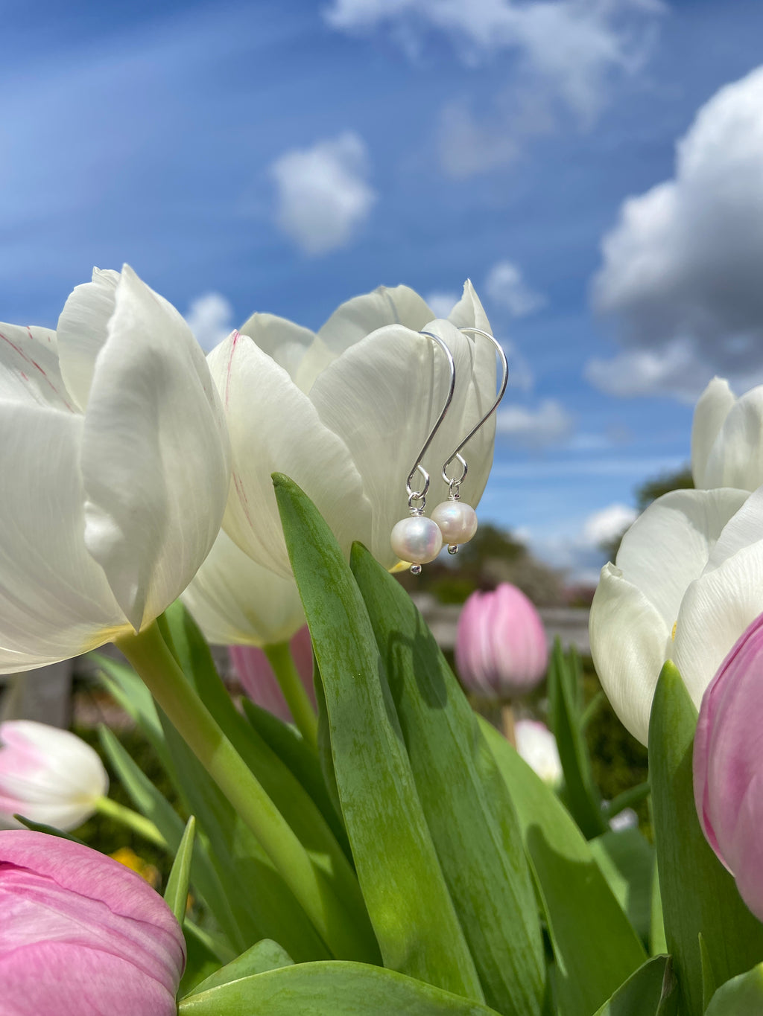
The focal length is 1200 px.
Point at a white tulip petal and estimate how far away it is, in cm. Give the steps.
Position in the image: (152, 454)
Edges: (127, 269), (152, 618)
Size in the image = sqrt((152 - 127)^2 + (618 - 269)^2) = 350 px
True size ≈ 4.9 cm
Depth = focal length * true size / size in the image = 1200 * 4.9 / 350 = 16.8 cm
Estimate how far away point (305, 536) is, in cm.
17.6
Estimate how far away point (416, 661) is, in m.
0.188
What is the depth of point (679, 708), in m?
0.173
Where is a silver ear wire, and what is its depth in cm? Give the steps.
Position in the image: (416, 525)
Edges: (412, 571), (439, 336)
Size in the image = sqrt((439 - 412)^2 + (571 - 336)^2) = 237 px
True size ≈ 3.8 cm
Depth = focal length * true size / size in the image = 1200 * 3.8 / 237 = 19.2 cm
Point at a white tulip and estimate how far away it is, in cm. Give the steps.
Position in the image: (350, 414)
Edges: (232, 484), (489, 329)
Size in the image = sqrt((489 - 232)^2 + (484 - 329)^2) = 300 px
True size ≈ 4.8 cm
Depth = focal length * true size / size in the image = 1200 * 4.8 / 300 = 19.2 cm
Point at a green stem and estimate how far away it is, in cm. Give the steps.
Position in the image: (240, 790)
Edges: (133, 637), (362, 960)
Size in the image = sqrt((362 - 133)^2 + (960 - 637)^2) = 396 px
True size ≈ 6.2 cm
Depth = focal length * true size / size in the image = 1200 * 6.2 / 396 = 18.8 cm
